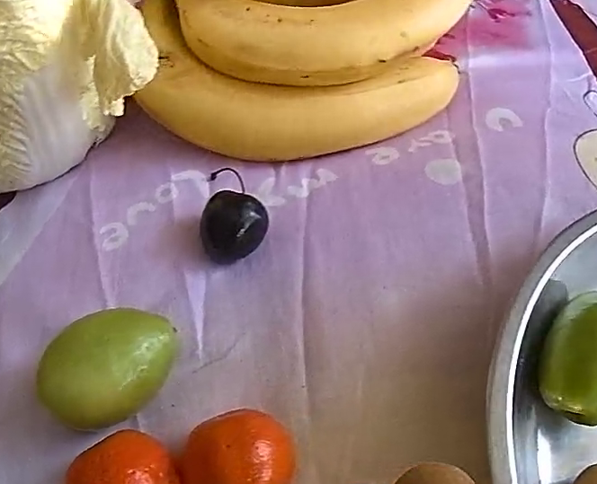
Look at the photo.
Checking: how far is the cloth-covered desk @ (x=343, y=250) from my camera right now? 0.229 m.
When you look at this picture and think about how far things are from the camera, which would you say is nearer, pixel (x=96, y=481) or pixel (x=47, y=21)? Pixel (x=96, y=481).
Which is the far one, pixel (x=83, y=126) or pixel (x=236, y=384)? Pixel (x=83, y=126).
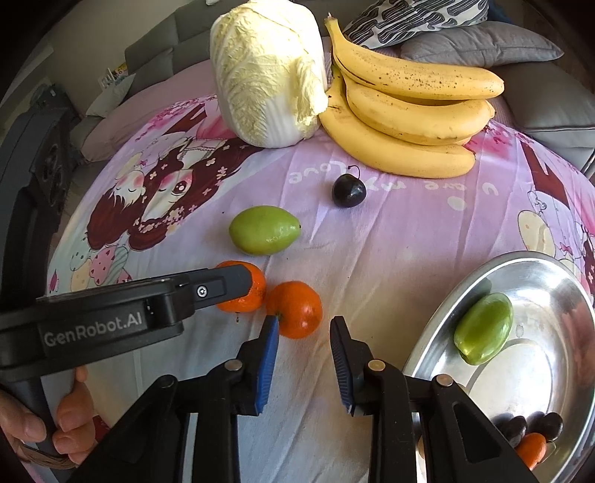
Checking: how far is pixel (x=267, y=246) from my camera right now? 0.162 m.
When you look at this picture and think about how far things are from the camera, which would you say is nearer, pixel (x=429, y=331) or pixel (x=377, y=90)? Pixel (x=429, y=331).
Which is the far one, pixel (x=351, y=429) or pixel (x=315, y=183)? Pixel (x=315, y=183).
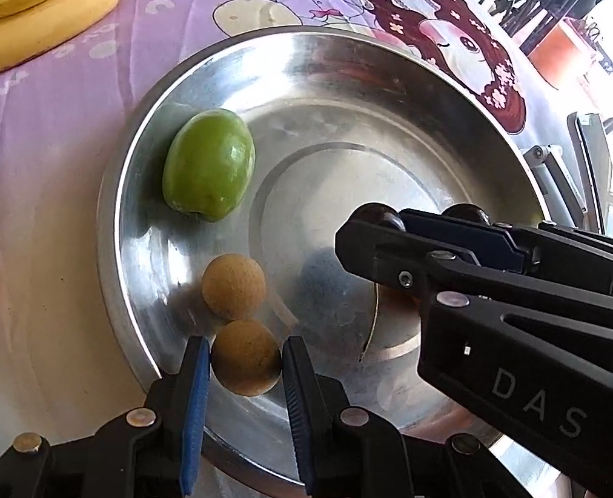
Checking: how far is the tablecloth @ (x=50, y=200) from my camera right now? 0.139 m.
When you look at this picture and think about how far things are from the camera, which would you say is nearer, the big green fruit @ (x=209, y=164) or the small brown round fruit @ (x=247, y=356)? The small brown round fruit.
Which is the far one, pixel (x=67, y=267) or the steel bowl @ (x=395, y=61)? The steel bowl @ (x=395, y=61).
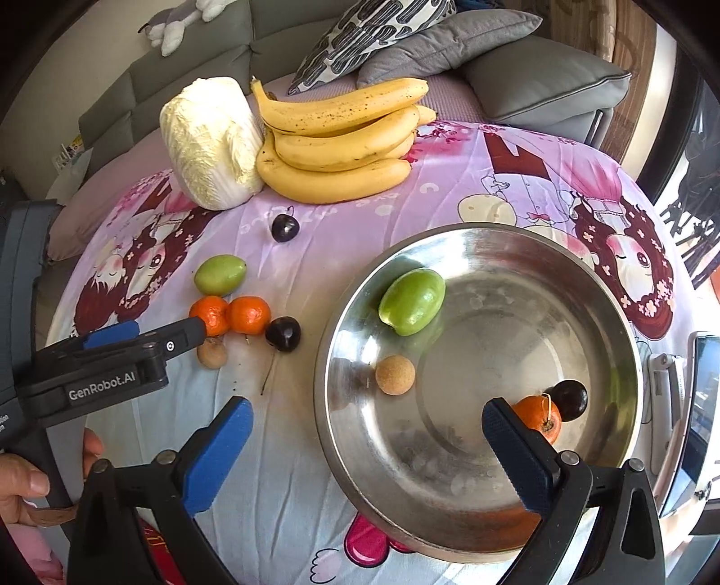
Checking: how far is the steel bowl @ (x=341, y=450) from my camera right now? 0.147 m.
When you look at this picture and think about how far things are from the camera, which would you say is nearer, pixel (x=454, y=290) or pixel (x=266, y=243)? Pixel (x=454, y=290).
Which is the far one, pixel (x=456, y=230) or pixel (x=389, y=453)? Pixel (x=456, y=230).
